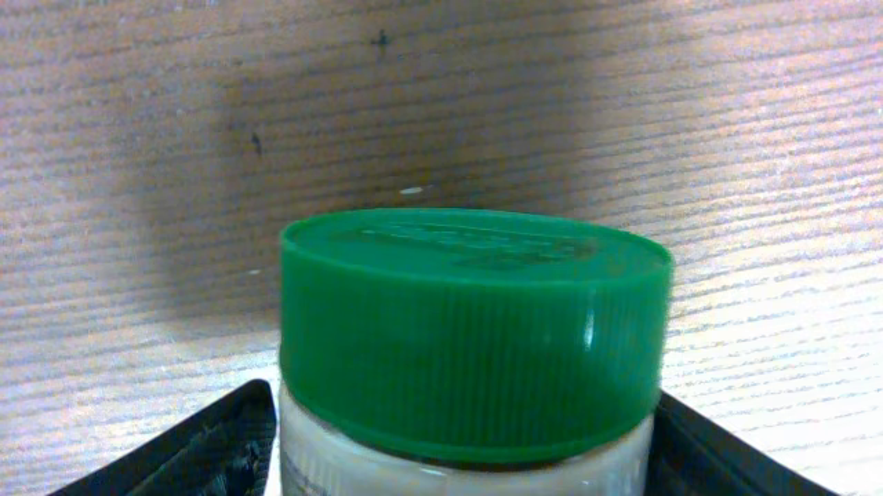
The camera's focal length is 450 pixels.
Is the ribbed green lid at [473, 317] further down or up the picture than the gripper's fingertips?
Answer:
Up.
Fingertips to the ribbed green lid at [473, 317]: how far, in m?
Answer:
0.037 m.
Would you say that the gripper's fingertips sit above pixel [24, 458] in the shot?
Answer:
Yes.
